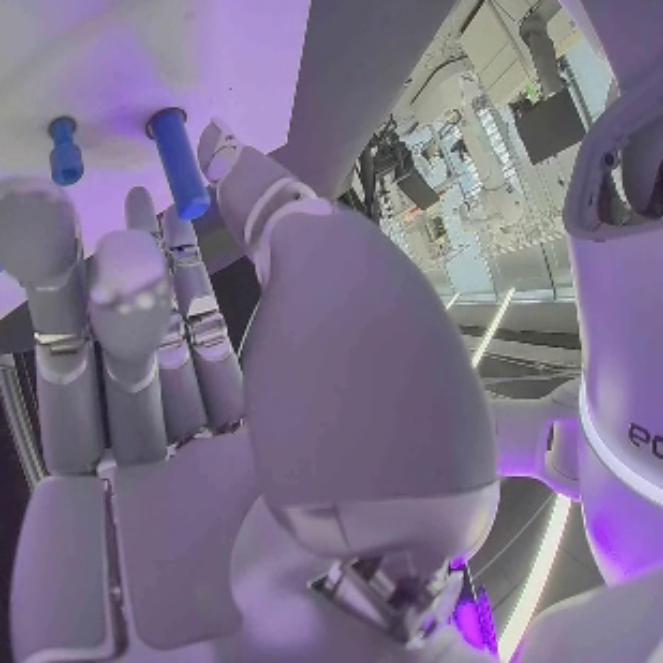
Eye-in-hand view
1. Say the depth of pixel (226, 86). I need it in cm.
11.8 centimeters
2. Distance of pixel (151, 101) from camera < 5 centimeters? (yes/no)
no
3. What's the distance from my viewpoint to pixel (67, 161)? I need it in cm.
6.6 centimeters
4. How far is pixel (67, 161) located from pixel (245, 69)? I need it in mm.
95 millimeters
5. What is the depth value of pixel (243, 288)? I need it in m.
0.640 meters
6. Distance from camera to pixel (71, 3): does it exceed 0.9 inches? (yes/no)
yes
